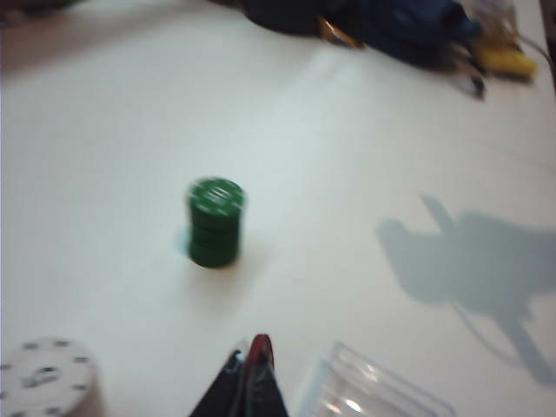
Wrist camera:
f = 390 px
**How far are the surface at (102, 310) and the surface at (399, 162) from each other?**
Around 0.339 m.

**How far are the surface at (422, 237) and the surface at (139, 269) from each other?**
Around 0.247 m.

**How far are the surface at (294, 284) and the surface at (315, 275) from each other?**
Around 0.020 m.

